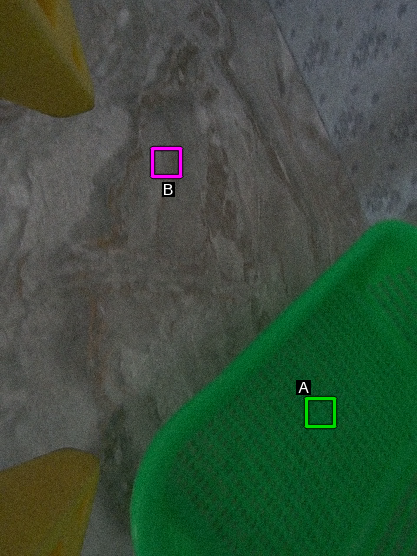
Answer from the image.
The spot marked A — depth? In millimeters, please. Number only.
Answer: 343
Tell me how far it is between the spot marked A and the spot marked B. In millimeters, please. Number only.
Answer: 309
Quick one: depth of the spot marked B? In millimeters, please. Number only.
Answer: 368
